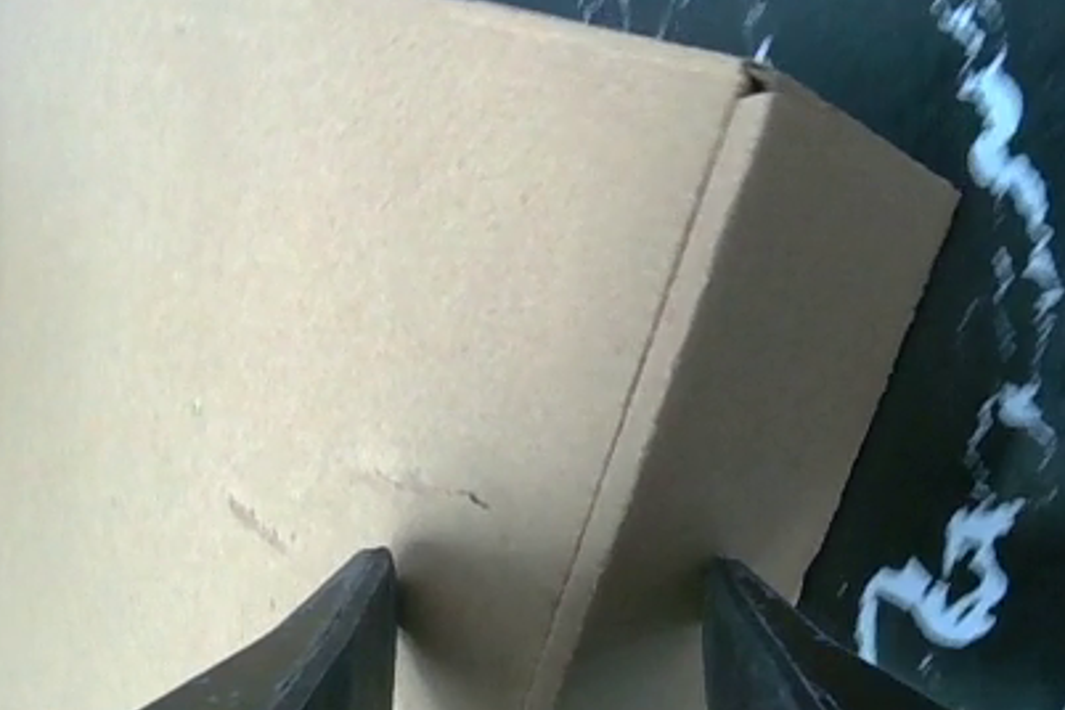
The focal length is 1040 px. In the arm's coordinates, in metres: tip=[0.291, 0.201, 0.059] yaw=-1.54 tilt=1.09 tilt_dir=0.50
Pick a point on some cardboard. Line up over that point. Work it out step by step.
Cardboard: pixel (282, 266)
Spot straight below the gripper: (549, 583)
Error right in the image ≈ -0.038 m
Error up in the image ≈ 0.048 m
Image right, in the arm's axes = (cos(yaw), sin(yaw)) = (cos(-1.54), sin(-1.54)) = (0.031, -1.000)
Image up, in the arm's axes = (-sin(yaw), cos(yaw)) = (1.000, 0.031)
Move = error right × image right + error up × image up = -0.038 × (0.031, -1.000) + 0.048 × (1.000, 0.031) = (0.047, 0.039) m
Goal = tip + move = (0.291, 0.201) + (0.047, 0.039) = (0.338, 0.240) m
Length of the move = √(0.047² + 0.039²) = 0.061 m
Already lined up (within 0.02 m)? 0.061 ≥ 0.02, so no
